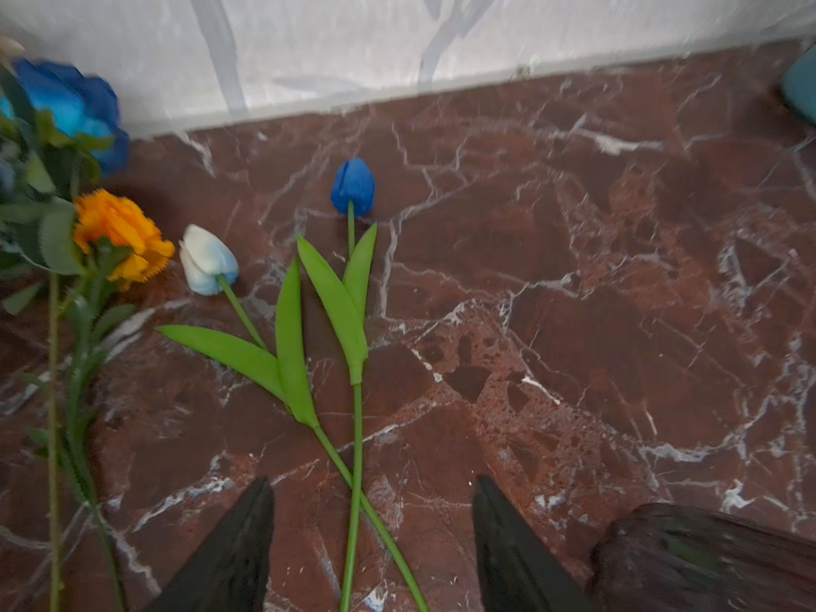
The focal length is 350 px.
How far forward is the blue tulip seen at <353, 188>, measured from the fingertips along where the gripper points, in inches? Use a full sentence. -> For the fingertips to be even with the blue tulip seen at <353, 188>, the arm must advance 8.4 in.
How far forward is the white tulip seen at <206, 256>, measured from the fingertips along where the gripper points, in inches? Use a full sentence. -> For the fingertips to be even with the white tulip seen at <206, 256>, the arm must advance 6.4 in.
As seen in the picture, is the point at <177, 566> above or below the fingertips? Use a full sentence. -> The point at <177, 566> appears below the fingertips in the picture.
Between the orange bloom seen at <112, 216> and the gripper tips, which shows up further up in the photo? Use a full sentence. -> In the photo, the orange bloom seen at <112, 216> appears further up.
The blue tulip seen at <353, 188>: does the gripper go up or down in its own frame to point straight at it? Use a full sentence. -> To aim directly at the blue tulip seen at <353, 188>, the end effector must shift, in its own frame, up.
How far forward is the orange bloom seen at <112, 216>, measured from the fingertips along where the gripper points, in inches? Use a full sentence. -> For the fingertips to be even with the orange bloom seen at <112, 216>, the arm must advance 6.5 in.
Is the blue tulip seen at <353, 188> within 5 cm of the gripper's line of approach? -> yes
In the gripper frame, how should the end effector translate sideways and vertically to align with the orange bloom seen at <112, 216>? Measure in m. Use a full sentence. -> The alignment correction needed for the orange bloom seen at <112, 216> in the gripper's frame is 0.164 m left and 0.029 m up.
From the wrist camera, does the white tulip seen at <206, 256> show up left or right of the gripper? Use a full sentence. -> Horizontally, the white tulip seen at <206, 256> is offset from the gripper to the left.
